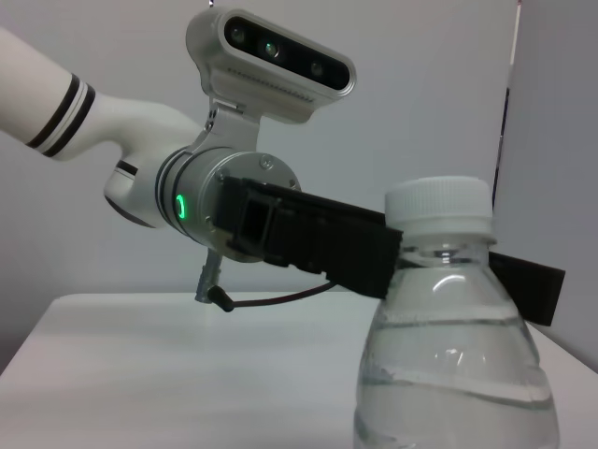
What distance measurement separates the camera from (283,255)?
19.4 centimetres

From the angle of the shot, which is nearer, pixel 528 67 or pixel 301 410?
pixel 301 410

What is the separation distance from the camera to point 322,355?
0.595m

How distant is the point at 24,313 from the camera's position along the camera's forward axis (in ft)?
2.399

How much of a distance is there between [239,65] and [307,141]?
0.482 m

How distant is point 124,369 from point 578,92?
0.575m

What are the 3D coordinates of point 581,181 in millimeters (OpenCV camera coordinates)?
(312, -51, 647)

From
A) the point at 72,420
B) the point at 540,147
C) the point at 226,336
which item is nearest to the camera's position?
the point at 72,420

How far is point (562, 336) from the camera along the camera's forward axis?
0.681 m

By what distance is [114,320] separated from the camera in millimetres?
649

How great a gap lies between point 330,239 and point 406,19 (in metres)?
0.616

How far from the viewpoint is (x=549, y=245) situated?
27.68 inches

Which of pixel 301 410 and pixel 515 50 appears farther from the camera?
pixel 515 50

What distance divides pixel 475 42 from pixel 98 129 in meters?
0.557

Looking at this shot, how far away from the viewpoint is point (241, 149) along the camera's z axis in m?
0.294

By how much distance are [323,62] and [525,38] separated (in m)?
0.567

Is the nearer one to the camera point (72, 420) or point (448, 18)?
point (72, 420)

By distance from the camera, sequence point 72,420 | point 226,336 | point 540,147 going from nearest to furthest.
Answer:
point 72,420 < point 226,336 < point 540,147

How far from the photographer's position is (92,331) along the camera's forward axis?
0.618 m

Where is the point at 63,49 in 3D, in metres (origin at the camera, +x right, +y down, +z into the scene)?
(-0.280, -0.204, 0.661)

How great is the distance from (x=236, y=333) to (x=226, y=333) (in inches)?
0.45

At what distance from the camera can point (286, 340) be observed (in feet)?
2.051

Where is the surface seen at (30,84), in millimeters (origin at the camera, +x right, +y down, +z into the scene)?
(-169, -87, 352)
